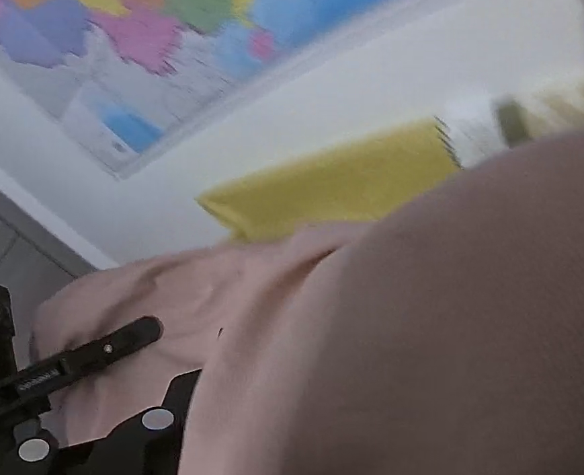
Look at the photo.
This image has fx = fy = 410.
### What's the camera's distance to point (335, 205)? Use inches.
18.0in

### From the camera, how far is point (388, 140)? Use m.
0.350m

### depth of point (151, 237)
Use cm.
90.8cm

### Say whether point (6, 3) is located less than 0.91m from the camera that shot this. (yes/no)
yes

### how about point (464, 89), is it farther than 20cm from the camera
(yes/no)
yes

